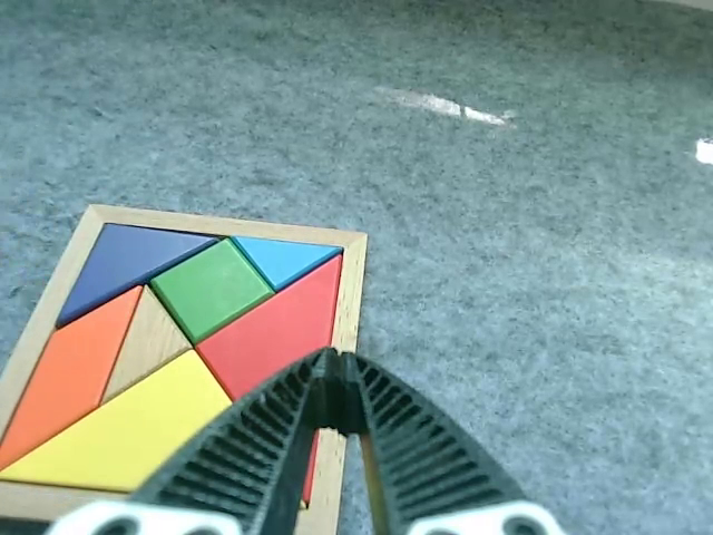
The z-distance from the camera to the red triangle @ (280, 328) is 7.4 inches.
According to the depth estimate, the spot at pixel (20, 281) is 8.0 inches from the camera.
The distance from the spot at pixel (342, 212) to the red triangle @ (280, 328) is 2.7 inches.
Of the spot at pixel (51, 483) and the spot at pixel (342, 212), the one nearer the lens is the spot at pixel (51, 483).
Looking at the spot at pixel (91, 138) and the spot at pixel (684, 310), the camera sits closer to the spot at pixel (684, 310).
